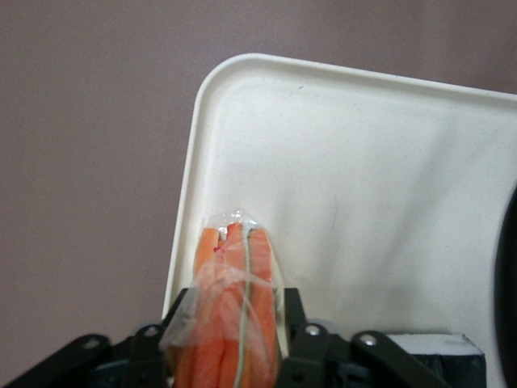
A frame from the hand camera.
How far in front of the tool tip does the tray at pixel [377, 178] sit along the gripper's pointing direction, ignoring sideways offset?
1.5 in
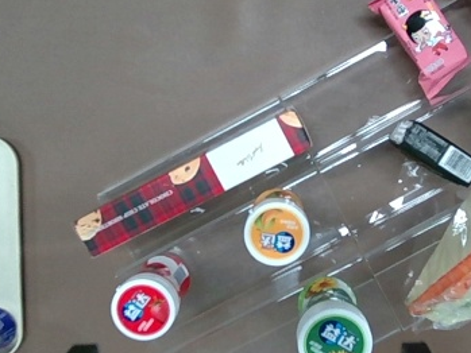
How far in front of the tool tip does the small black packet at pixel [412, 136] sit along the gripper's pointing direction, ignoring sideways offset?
12.0 in
